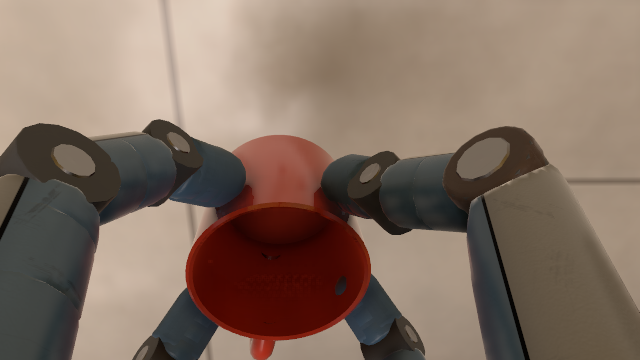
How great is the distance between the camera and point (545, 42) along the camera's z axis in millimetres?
329

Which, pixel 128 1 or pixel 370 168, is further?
pixel 128 1

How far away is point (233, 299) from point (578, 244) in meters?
0.143

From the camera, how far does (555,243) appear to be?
0.222 feet

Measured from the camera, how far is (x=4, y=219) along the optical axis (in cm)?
6.6

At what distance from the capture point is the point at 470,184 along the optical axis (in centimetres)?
9.0

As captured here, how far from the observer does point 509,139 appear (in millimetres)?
90

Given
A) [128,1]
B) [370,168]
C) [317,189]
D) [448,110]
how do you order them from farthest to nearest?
[448,110], [128,1], [317,189], [370,168]

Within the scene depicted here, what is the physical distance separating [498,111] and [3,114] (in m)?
0.405

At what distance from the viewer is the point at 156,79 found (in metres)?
0.319

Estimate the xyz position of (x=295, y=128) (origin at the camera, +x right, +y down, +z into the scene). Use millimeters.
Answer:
(-21, -44, 346)

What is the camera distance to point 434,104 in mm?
346

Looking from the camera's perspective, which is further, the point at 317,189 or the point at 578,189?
the point at 578,189

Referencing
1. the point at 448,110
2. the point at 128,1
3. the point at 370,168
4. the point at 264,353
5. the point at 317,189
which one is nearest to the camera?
the point at 370,168

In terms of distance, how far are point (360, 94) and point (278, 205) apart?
0.719ft

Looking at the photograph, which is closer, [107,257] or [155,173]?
[155,173]

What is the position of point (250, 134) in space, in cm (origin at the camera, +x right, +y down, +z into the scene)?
(-5.9, -3.8, 34.6)

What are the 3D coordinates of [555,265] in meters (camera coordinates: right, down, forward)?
(0.037, 0.013, 0.064)

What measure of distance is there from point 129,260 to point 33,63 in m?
0.190

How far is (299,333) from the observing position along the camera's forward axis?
0.173m

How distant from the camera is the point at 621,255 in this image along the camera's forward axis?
0.441m

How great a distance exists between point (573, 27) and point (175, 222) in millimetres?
376

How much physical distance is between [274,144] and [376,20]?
7.06 inches
